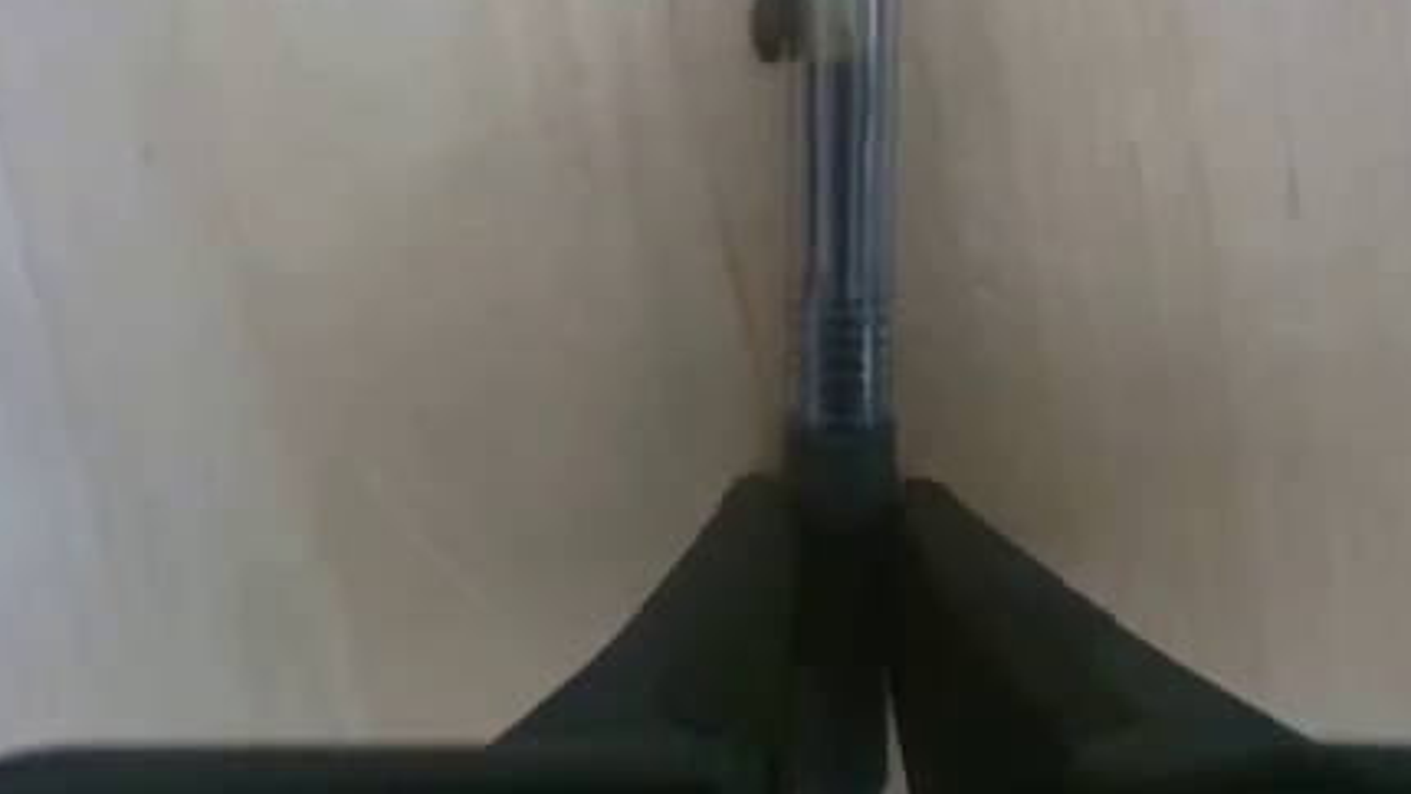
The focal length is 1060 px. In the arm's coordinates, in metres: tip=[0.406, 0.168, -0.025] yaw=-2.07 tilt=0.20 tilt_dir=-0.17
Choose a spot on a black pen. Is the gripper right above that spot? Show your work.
Black pen: at (841, 103)
Where the gripper would land: (847, 541)
Gap right in the picture: about -0.002 m
Gap up in the picture: about 0.043 m
Picture right, in the arm's axes = (cos(yaw), sin(yaw)) = (cos(-2.07), sin(-2.07)) = (-0.479, -0.878)
Picture up, in the arm's axes = (-sin(yaw), cos(yaw)) = (0.878, -0.479)
Move = gap right * picture right + gap up * picture up = -0.002 * (-0.479, -0.878) + 0.043 * (0.878, -0.479) = (0.039, -0.019) m
Goal = tip + move = (0.406, 0.168) + (0.039, -0.019) = (0.445, 0.149) m
Distance to move = sqrt(0.039^2 + (-0.019)^2) = 0.043 m
Lined up (within 0.02 m)? 0.043 >= 0.02, so no
